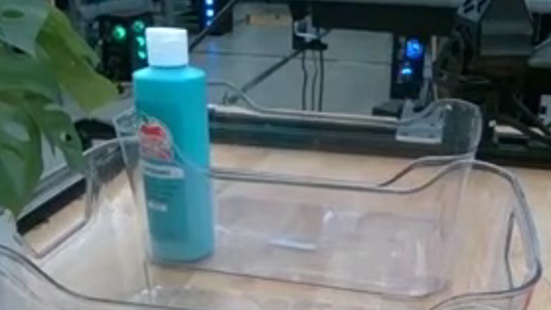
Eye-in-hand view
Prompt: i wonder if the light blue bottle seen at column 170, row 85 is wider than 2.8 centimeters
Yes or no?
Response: Yes

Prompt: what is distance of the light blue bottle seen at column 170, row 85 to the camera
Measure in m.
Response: 0.421 meters

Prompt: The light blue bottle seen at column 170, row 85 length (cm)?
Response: 16.5 centimeters

